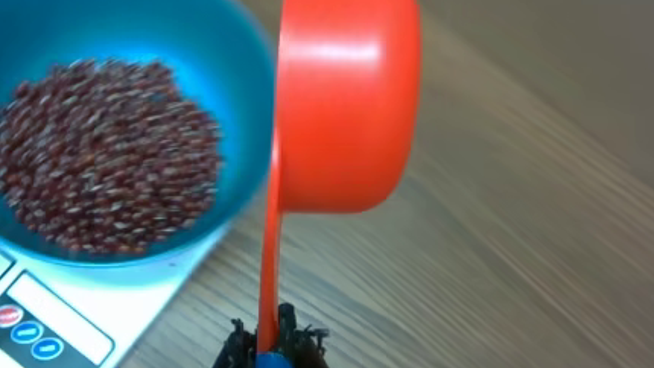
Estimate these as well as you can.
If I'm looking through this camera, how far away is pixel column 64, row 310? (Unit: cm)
26.2 centimeters
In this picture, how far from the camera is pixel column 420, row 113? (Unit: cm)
40.9 centimeters
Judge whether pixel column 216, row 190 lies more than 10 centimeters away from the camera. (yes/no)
Yes
